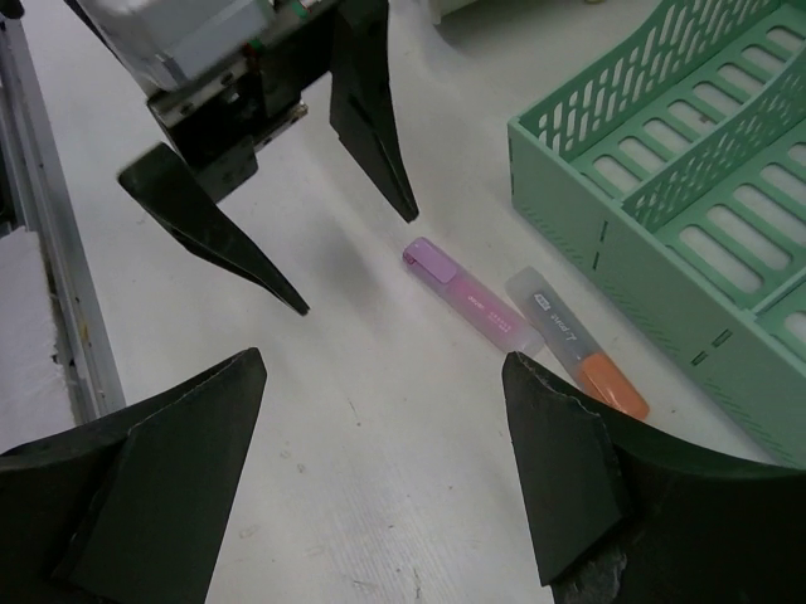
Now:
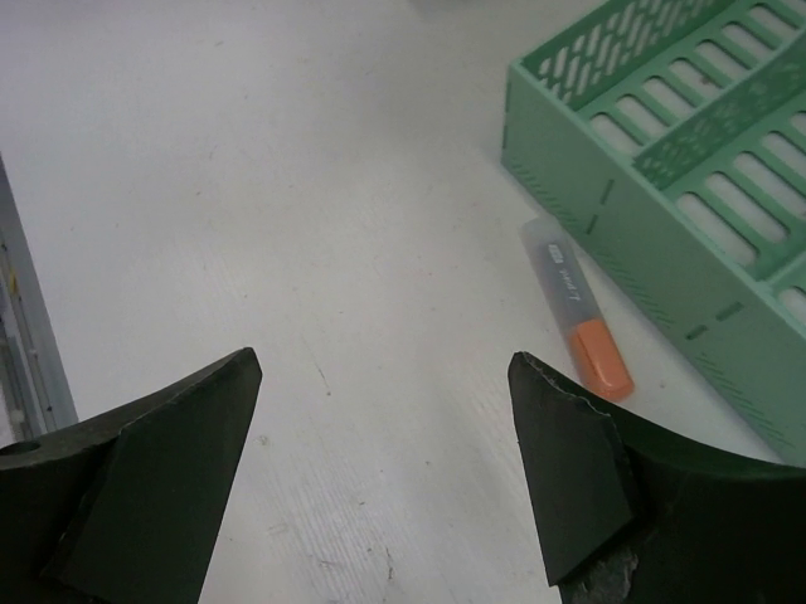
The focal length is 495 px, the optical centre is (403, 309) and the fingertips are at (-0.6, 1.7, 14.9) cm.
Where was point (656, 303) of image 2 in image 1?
[661, 333]
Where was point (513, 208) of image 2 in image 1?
[525, 247]
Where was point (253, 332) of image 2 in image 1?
[291, 368]
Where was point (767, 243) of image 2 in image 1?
[771, 270]
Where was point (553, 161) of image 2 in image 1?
[555, 205]
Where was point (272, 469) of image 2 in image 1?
[309, 496]
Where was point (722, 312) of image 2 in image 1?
[716, 339]
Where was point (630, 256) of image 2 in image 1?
[631, 288]
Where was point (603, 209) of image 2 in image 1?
[603, 246]
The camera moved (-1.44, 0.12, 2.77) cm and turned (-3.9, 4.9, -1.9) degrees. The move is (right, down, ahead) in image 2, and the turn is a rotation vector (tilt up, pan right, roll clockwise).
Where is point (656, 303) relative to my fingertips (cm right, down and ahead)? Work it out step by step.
In image 1: (661, 333)
Lens distortion: small
Without the rotation = (661, 333) rotated by (3.9, -4.9, 1.9) degrees = (609, 307)
Shift in x = 609 - 656 = -47 px
Pixels from centre = 609 - 403 = 206 px
Depth = (focal length * move right - pixels from centre * move ahead) / shift = (495 * (-1.44) - 206 * 2.77) / (-47) = (-712.8 - 570.62) / (-47) = -1283.42 / (-47) = 27.3 cm
Right of the camera ≈ 14.2 cm
Down from the camera ≈ -0.3 cm
From the fingertips = (right, down, depth) - fingertips = (14.2, -0.3, 27.3) - (-0.6, 1.7, 14.9) = (14.8, -2.0, 12.4) cm
Between the fingers? no
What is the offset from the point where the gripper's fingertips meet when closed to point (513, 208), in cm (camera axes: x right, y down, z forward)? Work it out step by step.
In image 1: (525, 247)
Lens distortion: small
Without the rotation = (525, 247) rotated by (3.9, -4.9, 1.9) degrees = (484, 217)
Shift in x = 484 - 513 = -29 px
Pixels from centre = 484 - 403 = 81 px
Depth = (focal length * move right - pixels from centre * move ahead) / shift = (495 * (-1.44) - 81 * 2.77) / (-29) = (-712.8 - 224.37) / (-29) = -937.17 / (-29) = 32.3 cm
Right of the camera = (x - centre x) * depth / focal length = (513 - 403) * 32.3 / 495 = 7.2 cm
Down from the camera = (y - centre y) * depth / focal length = (208 - 309) * 32.3 / 495 = -6.6 cm
From the fingertips = (right, down, depth) - fingertips = (7.2, -6.6, 32.3) - (-0.6, 1.7, 14.9) = (7.8, -8.3, 17.4) cm
Between the fingers? no
